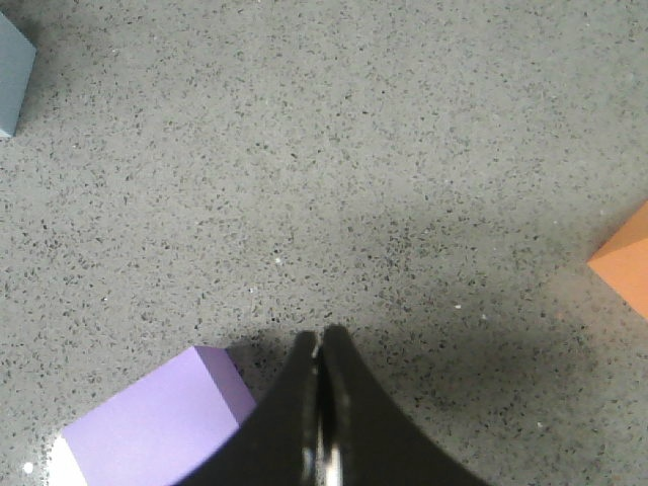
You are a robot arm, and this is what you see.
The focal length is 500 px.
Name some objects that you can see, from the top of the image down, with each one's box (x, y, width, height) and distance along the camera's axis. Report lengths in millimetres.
orange block: [588, 201, 60, 118], 242 mm
purple block: [63, 346, 192, 140], 196 mm

